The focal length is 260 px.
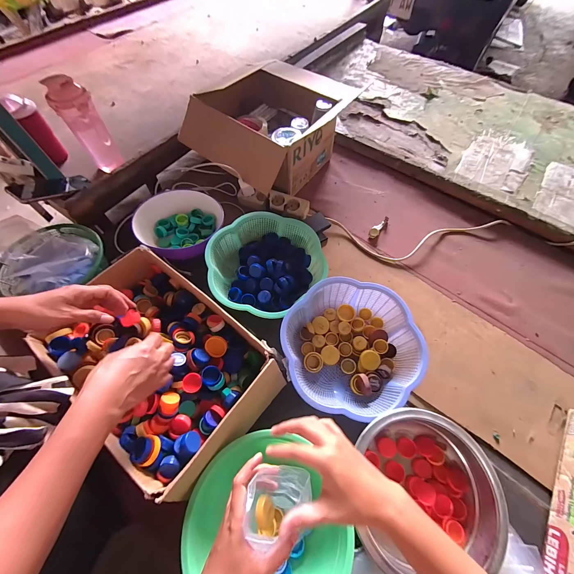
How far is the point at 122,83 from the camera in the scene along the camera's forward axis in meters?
0.993

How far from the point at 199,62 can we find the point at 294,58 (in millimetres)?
391

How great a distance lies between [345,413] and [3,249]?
0.759 metres

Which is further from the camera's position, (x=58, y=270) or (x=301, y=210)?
(x=301, y=210)

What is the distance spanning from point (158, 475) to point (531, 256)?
3.161 ft

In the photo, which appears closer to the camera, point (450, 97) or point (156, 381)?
point (156, 381)

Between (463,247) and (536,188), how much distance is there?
12.02 inches

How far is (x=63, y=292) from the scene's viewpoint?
39.8cm

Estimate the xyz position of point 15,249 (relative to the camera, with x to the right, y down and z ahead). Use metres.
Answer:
(-0.584, -0.080, 0.564)

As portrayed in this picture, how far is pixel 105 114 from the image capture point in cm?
86.7

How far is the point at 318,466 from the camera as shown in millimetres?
277

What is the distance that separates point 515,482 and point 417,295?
0.381 m

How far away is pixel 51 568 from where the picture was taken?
367 millimetres

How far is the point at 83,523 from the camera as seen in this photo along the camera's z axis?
403 mm

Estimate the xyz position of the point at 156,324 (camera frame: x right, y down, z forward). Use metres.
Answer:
(-0.251, 0.071, 0.503)

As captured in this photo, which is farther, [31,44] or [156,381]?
[31,44]

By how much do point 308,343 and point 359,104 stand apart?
90.5 cm

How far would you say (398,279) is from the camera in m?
0.658

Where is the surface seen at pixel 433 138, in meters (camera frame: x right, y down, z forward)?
(0.485, -0.490, 0.865)

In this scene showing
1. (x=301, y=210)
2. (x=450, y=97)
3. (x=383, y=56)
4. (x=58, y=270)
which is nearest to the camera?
(x=58, y=270)

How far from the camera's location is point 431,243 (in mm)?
704

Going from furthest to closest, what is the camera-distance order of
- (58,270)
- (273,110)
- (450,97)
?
(450,97)
(273,110)
(58,270)

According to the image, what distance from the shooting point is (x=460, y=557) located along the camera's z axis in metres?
0.255
